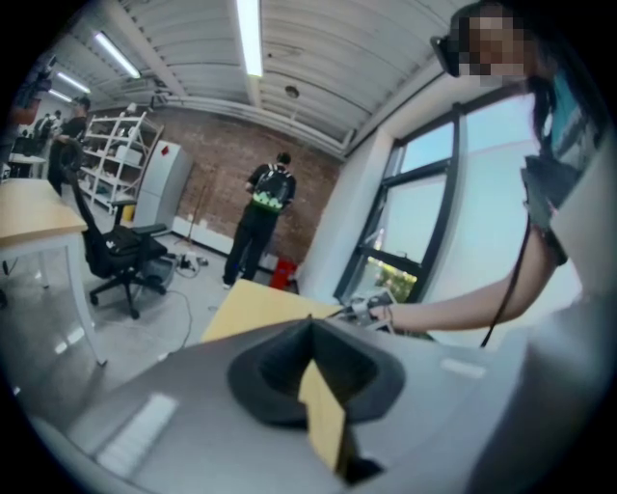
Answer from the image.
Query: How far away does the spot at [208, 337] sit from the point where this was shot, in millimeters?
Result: I'd estimate 245 millimeters.
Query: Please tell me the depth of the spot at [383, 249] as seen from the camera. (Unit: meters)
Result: Roughly 1.448 meters from the viewpoint.
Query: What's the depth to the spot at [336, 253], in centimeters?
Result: Approximately 167.2 centimeters.
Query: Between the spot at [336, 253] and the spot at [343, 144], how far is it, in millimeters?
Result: 1903 millimeters
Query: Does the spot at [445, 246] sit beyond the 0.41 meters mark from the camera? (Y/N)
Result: Y
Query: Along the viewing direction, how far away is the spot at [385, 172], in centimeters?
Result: Roughly 157.5 centimeters from the viewpoint.
